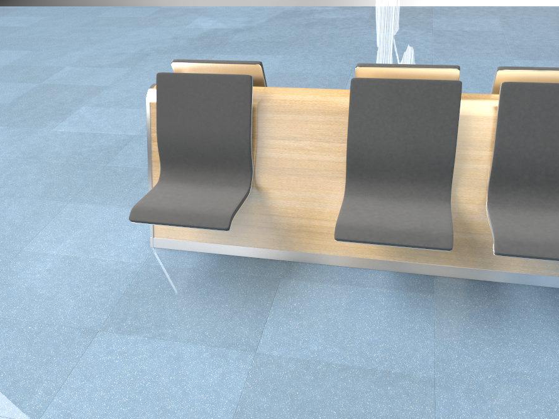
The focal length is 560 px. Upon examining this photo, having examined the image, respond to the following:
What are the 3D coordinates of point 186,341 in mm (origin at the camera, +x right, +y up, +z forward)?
(-409, -579, 2453)

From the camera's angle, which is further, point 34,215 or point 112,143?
point 112,143

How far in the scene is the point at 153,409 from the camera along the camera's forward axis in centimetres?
216

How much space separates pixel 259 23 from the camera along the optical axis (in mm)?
6825

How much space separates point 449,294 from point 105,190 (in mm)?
2218

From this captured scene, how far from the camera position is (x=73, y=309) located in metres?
2.66

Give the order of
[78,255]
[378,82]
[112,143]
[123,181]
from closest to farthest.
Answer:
[378,82]
[78,255]
[123,181]
[112,143]

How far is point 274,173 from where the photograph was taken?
9.20 ft

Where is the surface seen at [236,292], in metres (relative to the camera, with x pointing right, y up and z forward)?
(-0.21, -0.40, 2.71)

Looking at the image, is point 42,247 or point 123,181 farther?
point 123,181

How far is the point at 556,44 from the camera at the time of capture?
18.3 ft

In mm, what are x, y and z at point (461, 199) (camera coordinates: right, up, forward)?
(857, 49, 2623)

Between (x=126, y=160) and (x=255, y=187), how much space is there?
4.87ft

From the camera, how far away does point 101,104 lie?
4853 mm

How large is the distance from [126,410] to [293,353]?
70 centimetres

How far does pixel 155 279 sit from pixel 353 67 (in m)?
3.30

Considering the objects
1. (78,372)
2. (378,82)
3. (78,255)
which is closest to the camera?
(78,372)

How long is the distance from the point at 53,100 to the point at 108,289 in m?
2.88

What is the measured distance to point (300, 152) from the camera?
2748 mm

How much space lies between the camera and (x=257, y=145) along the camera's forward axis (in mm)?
2789

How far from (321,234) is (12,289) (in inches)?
62.2

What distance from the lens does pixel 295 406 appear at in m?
2.14

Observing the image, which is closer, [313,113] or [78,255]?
[313,113]
